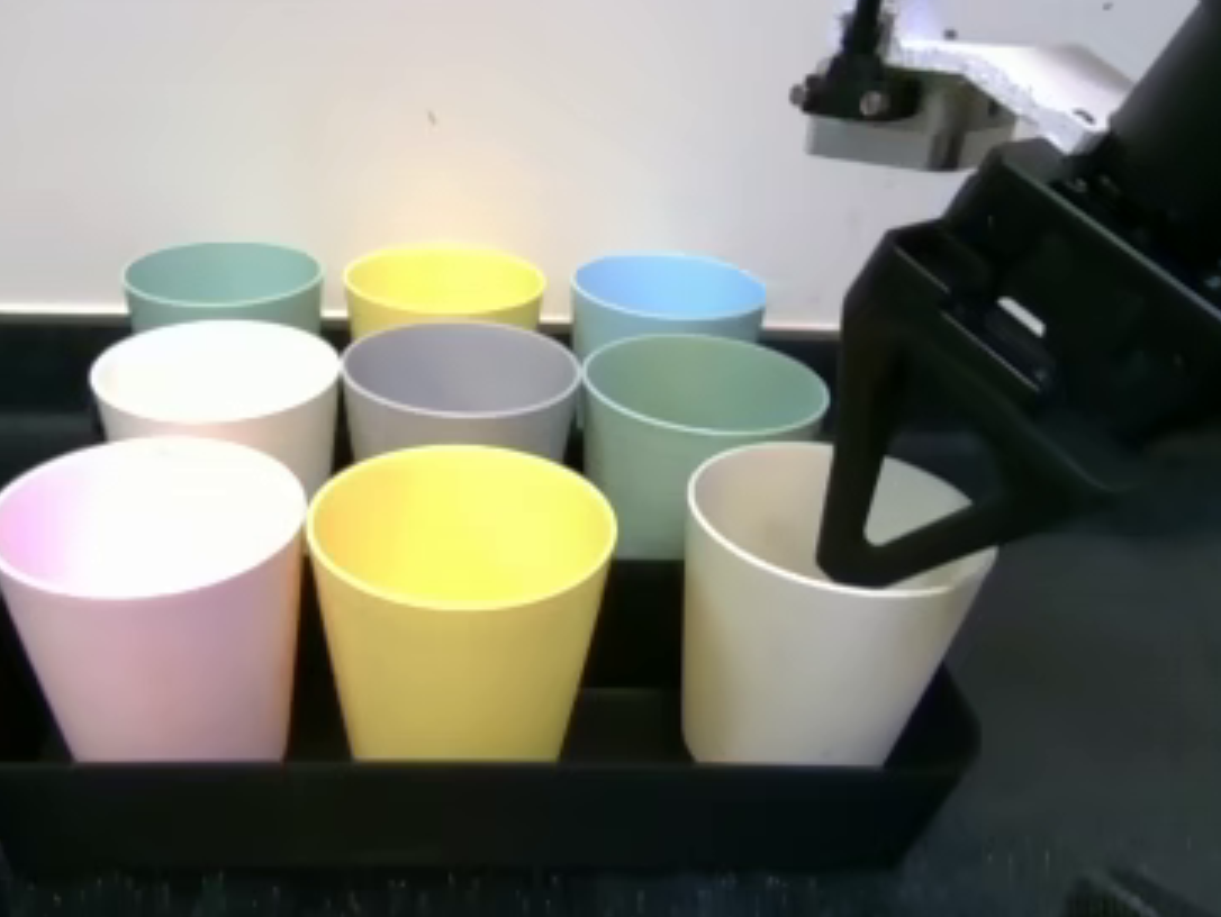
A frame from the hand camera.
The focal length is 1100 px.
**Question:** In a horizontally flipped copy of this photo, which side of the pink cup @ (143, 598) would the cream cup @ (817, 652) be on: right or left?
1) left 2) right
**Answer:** 1

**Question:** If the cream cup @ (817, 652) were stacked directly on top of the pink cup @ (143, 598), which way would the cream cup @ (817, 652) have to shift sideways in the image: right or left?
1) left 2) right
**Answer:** 1

